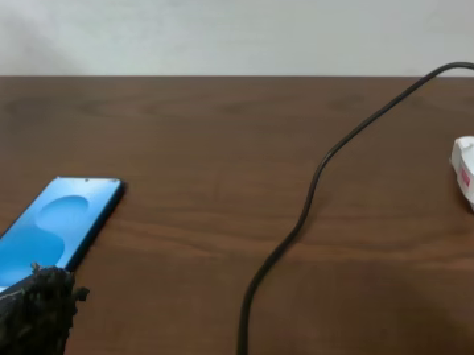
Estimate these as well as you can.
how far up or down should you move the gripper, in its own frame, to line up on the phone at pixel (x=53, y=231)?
Down: 13.9 cm
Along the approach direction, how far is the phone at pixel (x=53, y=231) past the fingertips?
21.2 cm
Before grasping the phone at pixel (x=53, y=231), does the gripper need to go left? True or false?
True
